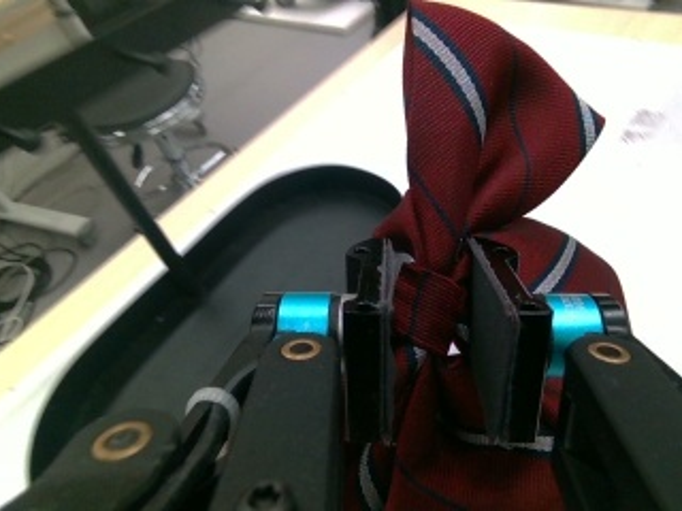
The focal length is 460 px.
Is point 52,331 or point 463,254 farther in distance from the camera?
point 52,331

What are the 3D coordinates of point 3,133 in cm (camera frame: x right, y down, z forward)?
(-14.7, -5.4, 21.5)

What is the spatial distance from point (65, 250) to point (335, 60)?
4.059 ft

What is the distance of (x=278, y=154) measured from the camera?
48.4cm

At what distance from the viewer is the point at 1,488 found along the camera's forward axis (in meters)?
0.311

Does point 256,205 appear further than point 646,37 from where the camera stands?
No

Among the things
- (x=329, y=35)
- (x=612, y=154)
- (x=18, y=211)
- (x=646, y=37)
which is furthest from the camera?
(x=329, y=35)

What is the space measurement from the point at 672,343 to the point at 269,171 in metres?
0.367

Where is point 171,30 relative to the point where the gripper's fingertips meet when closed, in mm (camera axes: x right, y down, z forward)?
(-110, -127, 142)

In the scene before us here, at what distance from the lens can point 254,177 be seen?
1.556 feet

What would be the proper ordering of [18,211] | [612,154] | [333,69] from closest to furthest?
[612,154]
[18,211]
[333,69]

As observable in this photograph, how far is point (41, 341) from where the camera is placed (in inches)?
15.33

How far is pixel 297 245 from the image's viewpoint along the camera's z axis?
38.3 centimetres

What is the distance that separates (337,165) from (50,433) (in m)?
0.270

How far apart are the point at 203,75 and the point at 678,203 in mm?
2162

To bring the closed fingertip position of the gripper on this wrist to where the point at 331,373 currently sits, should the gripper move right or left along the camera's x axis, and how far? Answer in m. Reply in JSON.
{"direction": "left", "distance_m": 0.021}

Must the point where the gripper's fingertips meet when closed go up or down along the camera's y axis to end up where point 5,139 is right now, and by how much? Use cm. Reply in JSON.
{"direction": "up", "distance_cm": 5.9}

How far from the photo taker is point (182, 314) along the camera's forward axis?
1.196 ft

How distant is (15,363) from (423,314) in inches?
15.60

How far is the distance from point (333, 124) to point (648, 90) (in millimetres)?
304

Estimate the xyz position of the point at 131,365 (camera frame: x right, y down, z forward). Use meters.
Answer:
(-0.149, 0.079, 0.345)

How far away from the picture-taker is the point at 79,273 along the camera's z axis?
1439 mm

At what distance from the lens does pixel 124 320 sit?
0.341 metres

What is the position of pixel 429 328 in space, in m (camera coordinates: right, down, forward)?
(0.019, 0.016, 0.096)

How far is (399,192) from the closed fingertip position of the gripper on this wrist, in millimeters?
259

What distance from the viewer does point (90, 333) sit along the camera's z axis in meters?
0.383

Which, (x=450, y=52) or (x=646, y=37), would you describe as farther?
(x=646, y=37)
